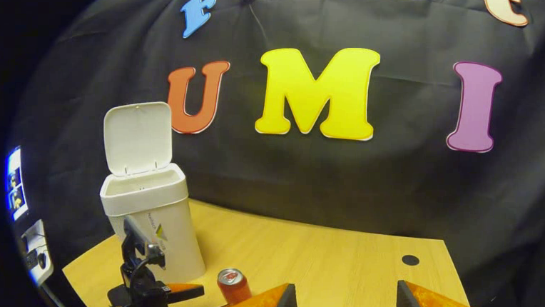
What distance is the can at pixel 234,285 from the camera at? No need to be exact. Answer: Its depth is about 355 mm.
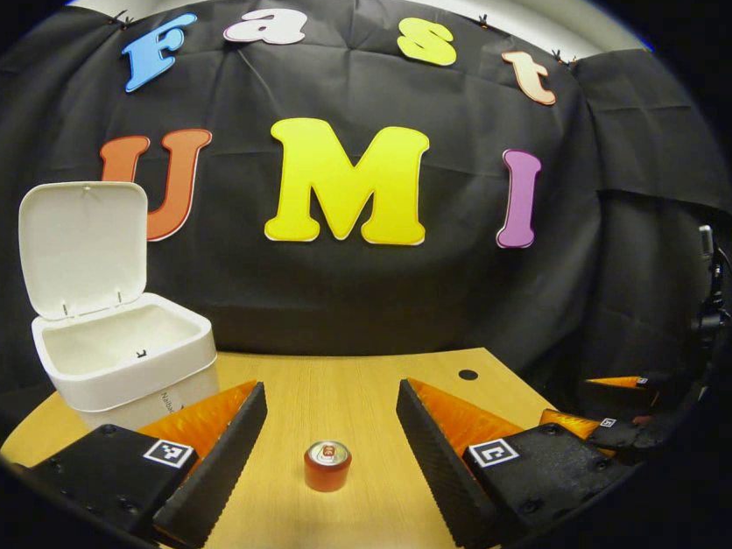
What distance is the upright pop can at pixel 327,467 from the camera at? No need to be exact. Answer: Its depth is about 261 mm.
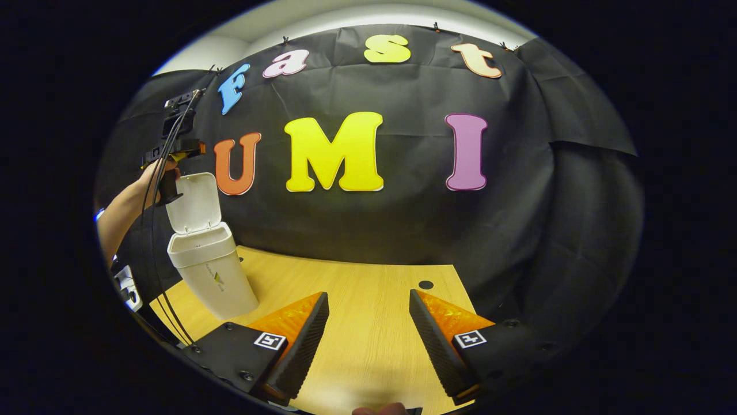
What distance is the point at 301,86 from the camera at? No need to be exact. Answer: Its depth is about 530 mm.
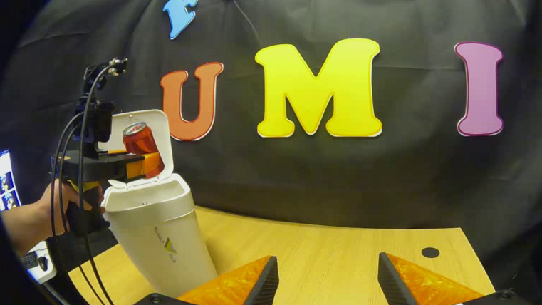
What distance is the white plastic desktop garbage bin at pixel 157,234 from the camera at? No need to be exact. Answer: Its depth is about 384 mm.
